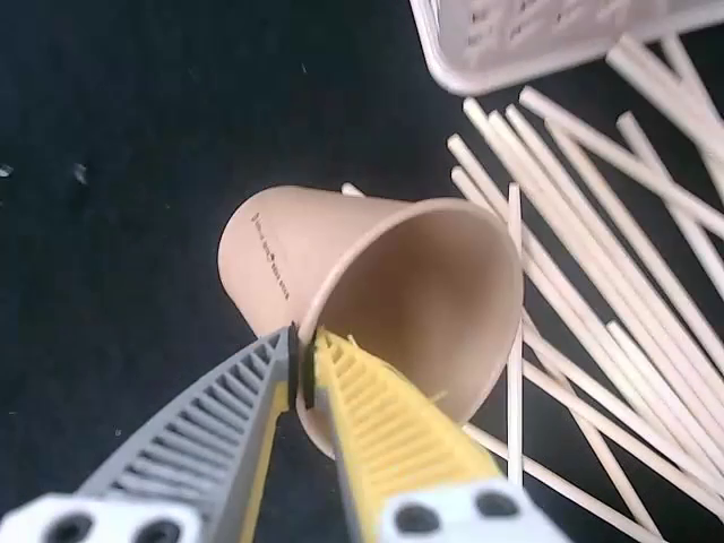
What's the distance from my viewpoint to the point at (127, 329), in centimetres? That's 23.8 cm.
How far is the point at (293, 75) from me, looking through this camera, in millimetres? 232 mm, roughly.
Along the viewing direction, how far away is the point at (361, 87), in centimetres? About 22.8 cm from the camera.
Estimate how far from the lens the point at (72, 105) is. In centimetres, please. About 24.5 cm from the camera.
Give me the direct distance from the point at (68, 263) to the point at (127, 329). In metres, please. Around 0.043 m, point to point.
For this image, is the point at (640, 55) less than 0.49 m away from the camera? Yes.
